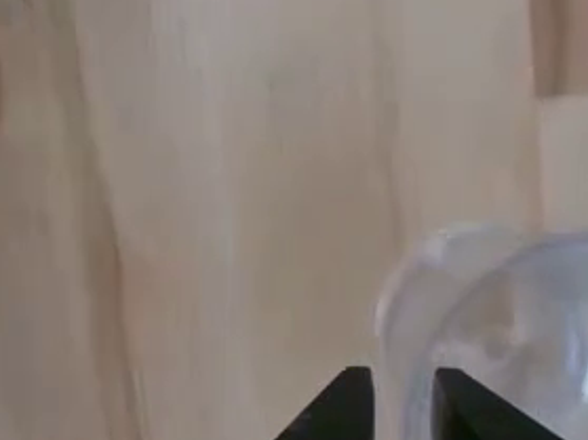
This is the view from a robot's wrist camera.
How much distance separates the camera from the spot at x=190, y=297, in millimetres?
191 mm
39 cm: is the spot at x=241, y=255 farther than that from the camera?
No
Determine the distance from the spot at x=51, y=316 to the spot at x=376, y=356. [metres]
0.091 m
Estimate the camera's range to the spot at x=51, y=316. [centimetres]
19.4 cm
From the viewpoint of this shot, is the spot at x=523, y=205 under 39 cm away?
Yes
